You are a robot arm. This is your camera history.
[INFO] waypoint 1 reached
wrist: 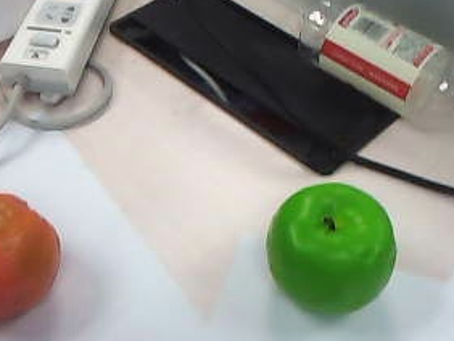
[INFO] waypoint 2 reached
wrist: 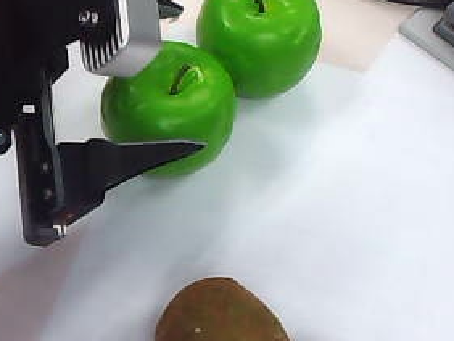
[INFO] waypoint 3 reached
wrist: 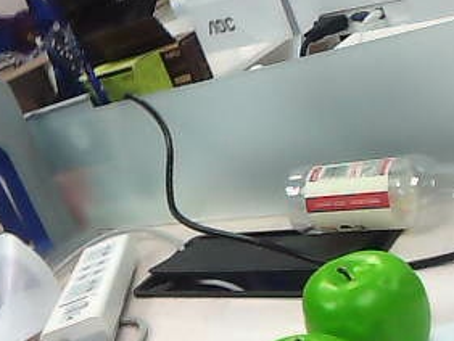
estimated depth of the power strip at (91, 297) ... 0.68 m
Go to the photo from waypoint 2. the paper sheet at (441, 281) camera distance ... 0.44 m
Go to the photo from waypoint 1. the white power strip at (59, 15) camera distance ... 0.63 m
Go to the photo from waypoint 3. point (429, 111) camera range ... 0.63 m
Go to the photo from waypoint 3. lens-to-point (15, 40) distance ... 4.26 m
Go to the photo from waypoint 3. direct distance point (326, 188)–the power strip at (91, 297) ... 0.24 m
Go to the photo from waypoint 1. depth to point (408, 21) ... 0.61 m
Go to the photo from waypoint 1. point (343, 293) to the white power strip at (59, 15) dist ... 0.35 m
